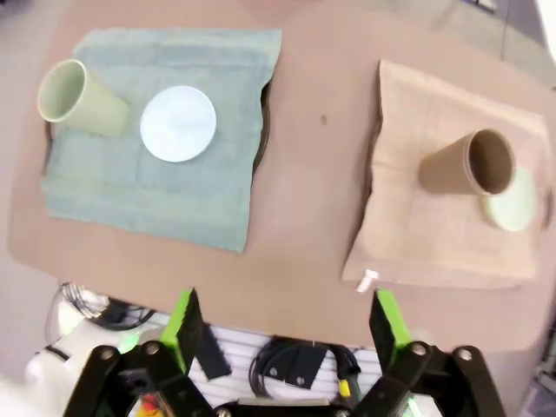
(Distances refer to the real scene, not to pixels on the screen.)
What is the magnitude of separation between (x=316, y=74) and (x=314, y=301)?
372mm

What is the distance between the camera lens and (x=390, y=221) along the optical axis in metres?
0.473

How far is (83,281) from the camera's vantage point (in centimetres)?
48.5

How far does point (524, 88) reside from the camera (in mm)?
492

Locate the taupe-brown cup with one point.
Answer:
[474,163]

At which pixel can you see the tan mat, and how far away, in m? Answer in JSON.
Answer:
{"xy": [417, 235], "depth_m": 0.478}

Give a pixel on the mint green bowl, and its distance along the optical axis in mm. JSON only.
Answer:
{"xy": [513, 204], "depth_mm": 449}

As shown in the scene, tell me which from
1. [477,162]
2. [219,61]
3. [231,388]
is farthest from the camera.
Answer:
[231,388]

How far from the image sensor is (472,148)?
39.2 cm

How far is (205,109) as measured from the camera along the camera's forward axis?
0.425 meters

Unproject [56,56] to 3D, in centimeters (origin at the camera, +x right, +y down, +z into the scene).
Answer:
(-46.2, -32.5, 46.9)

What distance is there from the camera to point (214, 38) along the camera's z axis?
47.6 centimetres

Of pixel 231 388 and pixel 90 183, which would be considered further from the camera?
pixel 231 388

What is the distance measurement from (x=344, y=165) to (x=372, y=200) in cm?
7.2

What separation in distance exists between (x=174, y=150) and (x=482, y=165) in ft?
1.454

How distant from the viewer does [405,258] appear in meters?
0.469

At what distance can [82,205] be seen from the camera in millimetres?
479

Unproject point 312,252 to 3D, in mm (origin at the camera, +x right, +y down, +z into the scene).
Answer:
(47, 58, 490)

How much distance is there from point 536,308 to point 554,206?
22.6cm

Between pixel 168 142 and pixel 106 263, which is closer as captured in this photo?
pixel 168 142
